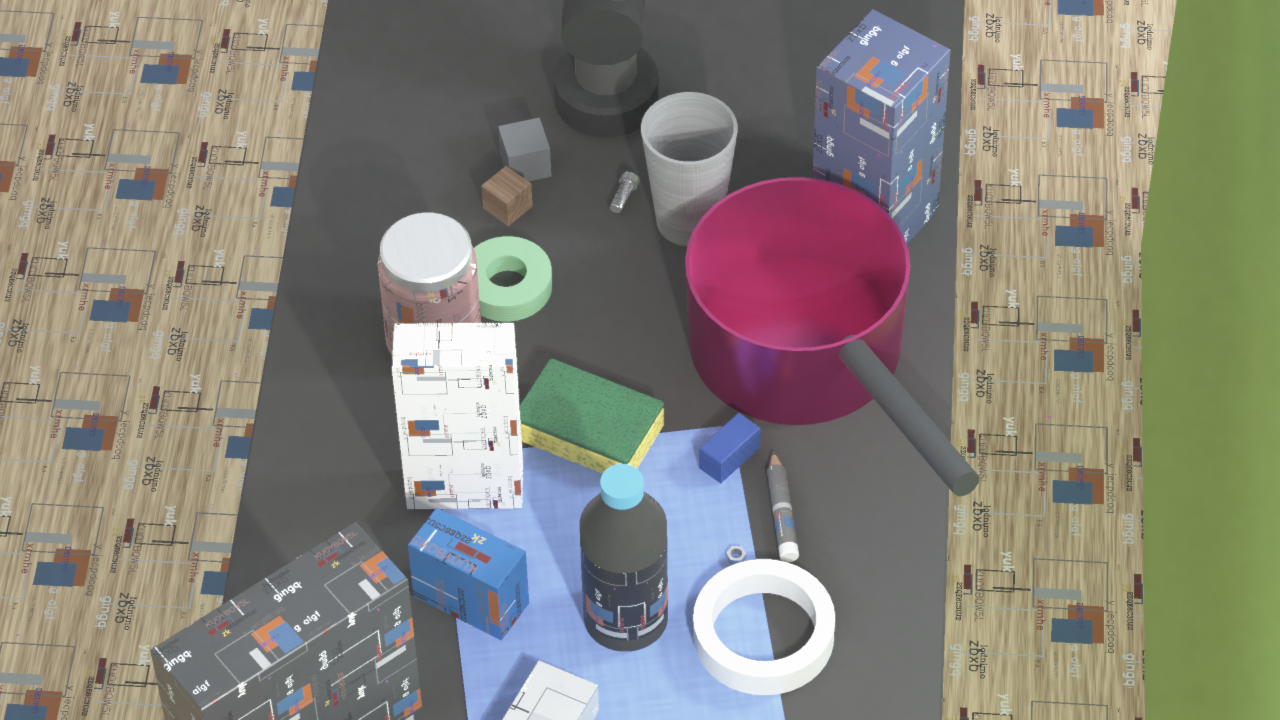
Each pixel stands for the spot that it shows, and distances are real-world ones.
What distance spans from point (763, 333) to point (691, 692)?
0.334 m

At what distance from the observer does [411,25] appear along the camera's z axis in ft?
10.133

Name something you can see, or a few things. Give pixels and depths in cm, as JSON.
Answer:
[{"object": "block", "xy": [729, 448], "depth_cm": 277.8}, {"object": "bolt", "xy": [624, 190], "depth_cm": 295.9}]

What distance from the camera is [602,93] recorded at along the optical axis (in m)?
2.989

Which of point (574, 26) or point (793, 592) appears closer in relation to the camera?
point (793, 592)

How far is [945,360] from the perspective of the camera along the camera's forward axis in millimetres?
2864

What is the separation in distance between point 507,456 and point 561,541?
0.082m

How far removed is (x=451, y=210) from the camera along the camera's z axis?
116.70 inches

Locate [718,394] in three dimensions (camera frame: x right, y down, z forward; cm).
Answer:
(6.0, 2.6, 284.1)

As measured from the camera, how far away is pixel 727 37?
307.6 centimetres

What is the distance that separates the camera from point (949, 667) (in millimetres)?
3808

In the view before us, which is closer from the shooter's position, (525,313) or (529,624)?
(529,624)

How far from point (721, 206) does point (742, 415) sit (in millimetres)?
166

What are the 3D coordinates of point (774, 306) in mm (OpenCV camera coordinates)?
(105, -42, 2894)

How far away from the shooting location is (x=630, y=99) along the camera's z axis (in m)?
2.988

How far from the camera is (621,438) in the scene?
278.2 centimetres

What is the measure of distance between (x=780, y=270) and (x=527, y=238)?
20.4 cm

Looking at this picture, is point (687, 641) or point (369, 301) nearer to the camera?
point (687, 641)
